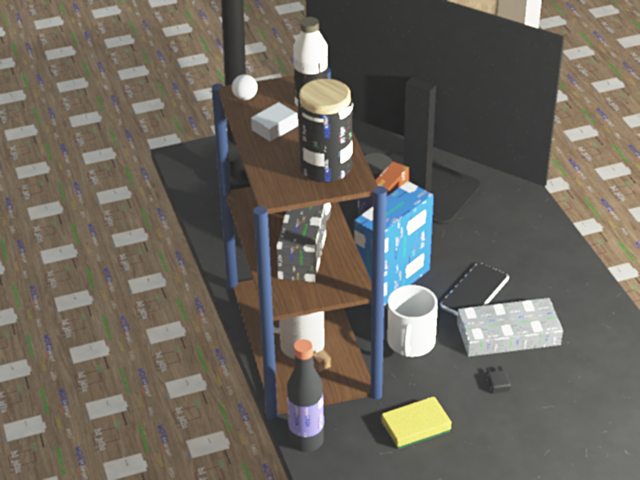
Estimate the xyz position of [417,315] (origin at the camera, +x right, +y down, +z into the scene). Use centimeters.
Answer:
(18.5, 14.3, 258.4)

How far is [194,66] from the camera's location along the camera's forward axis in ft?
15.34

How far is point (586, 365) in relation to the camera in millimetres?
2512

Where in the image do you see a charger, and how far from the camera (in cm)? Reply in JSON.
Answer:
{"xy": [498, 381], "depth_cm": 245.8}

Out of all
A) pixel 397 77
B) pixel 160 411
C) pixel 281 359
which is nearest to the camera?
pixel 281 359

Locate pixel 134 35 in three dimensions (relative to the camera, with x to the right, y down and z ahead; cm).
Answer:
(-65.7, -72.4, 483.0)

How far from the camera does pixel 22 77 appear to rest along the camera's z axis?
4.64 meters

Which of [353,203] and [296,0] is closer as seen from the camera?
[353,203]

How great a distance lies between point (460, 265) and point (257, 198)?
70.5cm

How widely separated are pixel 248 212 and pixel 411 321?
356mm

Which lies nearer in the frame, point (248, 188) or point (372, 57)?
point (248, 188)

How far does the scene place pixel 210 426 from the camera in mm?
3436

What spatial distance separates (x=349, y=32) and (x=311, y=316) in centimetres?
64.3

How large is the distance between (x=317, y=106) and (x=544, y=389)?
0.74m

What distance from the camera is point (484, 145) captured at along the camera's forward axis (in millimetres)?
2738

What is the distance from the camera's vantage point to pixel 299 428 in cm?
232.8

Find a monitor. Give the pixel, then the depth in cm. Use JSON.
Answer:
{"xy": [447, 87], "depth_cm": 270.5}

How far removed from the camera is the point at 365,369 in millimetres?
2500

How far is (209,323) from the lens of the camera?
12.198 ft
